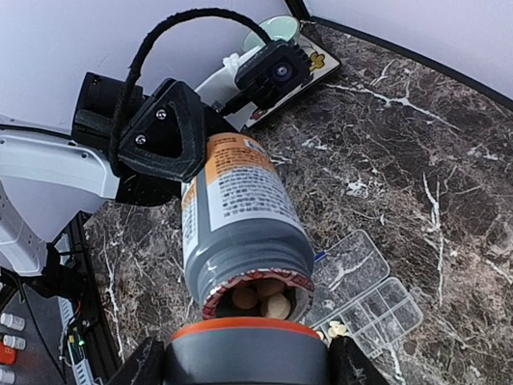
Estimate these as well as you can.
Along the approach direction, how far must the gripper still advance to reach the bottle @ <245, 238> (mm)? -> 35mm
Relative to the claw's center line in the wrist camera, how far up or down is the bottle @ <245, 238> (mm)? -> 21mm up
